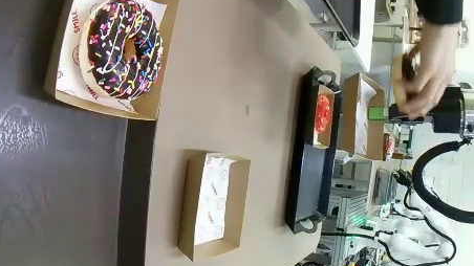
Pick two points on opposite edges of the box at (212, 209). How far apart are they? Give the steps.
True span: about 15.1 cm
Opposite edges: (207, 257), (219, 153)
Span in the image = sqrt((219 - 207)^2 + (257 - 153)^2) = 105 px
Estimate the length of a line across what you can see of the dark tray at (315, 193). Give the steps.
True span: about 40.8 cm
Opposite edges: (304, 230), (323, 71)
Span in the image = sqrt((323 - 304)^2 + (230 - 71)^2) = 160 px
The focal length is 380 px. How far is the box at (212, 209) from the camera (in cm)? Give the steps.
Distance = focal length * true span / span in the image = 380 * 15.1 / 105 = 54.6 cm
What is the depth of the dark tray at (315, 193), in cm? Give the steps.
Distance = focal length * true span / span in the image = 380 * 40.8 / 160 = 96.9 cm
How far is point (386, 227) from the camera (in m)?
2.839
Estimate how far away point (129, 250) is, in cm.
37.9
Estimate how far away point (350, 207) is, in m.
2.541
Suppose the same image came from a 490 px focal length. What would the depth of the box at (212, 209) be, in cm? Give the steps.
Distance = focal length * true span / span in the image = 490 * 15.1 / 105 = 70.5 cm
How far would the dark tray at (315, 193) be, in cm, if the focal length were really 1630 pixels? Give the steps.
Distance = focal length * true span / span in the image = 1630 * 40.8 / 160 = 415.6 cm
